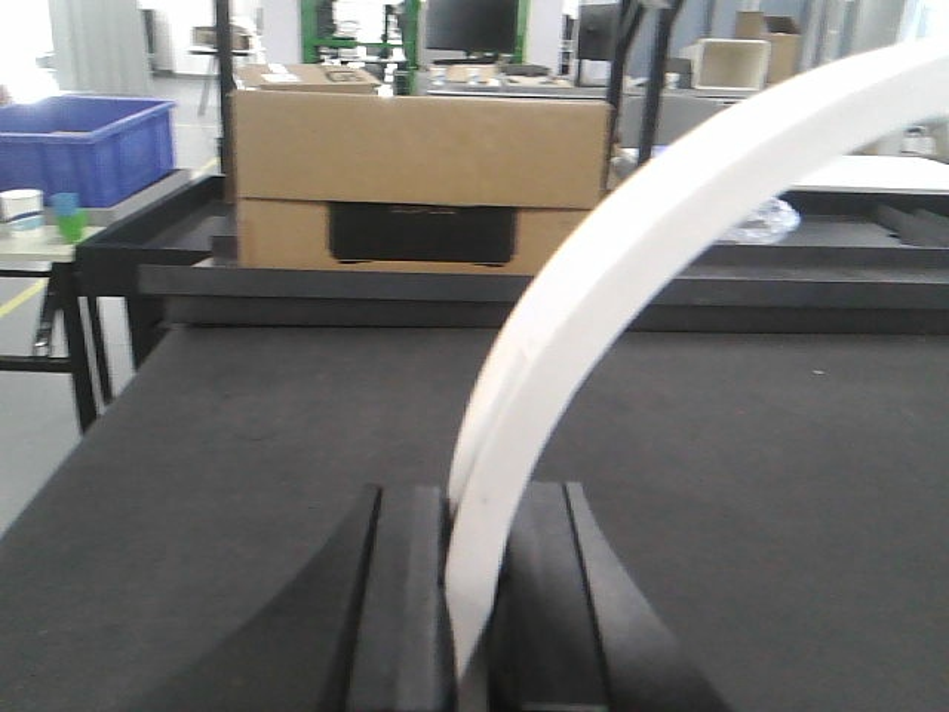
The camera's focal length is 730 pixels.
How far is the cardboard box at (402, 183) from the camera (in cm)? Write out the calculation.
Real size ≈ 45.4 cm
Edges: (238, 178), (600, 189)
Size in pixels = √((600 − 238)² + (189 − 178)²) = 362 px
Distance = focal length × real size ÷ size in pixels = 730 × 45.4 ÷ 362 = 91.6 cm
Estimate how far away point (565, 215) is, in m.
0.948
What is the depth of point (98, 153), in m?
1.468
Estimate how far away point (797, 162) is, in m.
0.080
